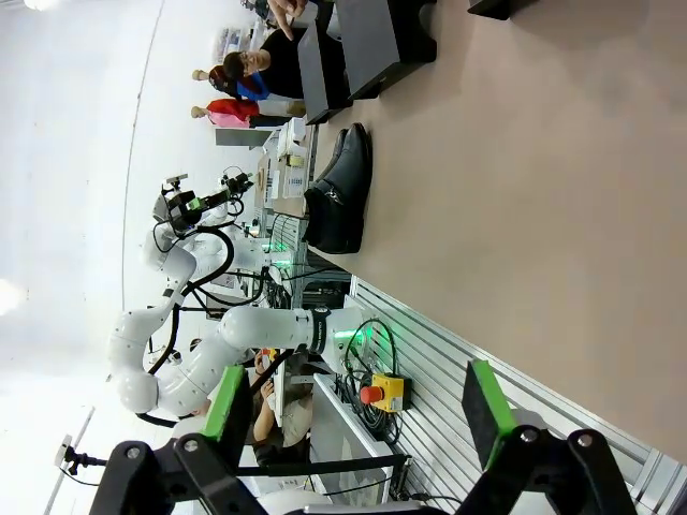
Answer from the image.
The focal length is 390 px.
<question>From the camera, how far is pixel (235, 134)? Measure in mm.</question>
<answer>Around 2332 mm.</answer>
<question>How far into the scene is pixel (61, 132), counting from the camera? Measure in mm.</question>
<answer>Approximately 3880 mm.</answer>
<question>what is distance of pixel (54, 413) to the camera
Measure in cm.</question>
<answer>Close to 305.1 cm.</answer>
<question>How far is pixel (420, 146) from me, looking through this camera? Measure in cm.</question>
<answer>Looks like 57.1 cm.</answer>
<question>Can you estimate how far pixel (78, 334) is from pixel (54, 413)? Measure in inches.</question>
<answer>Somewhere around 52.3 in.</answer>
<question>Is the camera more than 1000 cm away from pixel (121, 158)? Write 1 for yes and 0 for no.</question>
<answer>0</answer>
